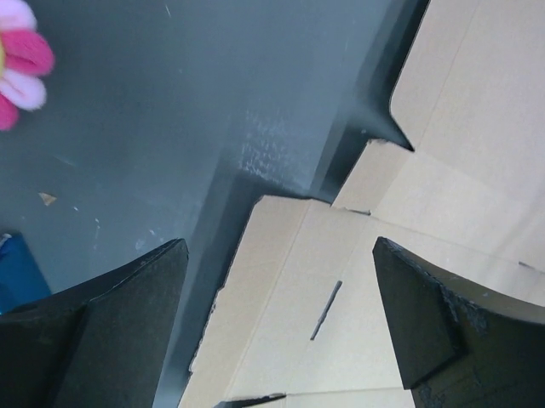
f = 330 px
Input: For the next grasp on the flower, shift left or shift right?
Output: left
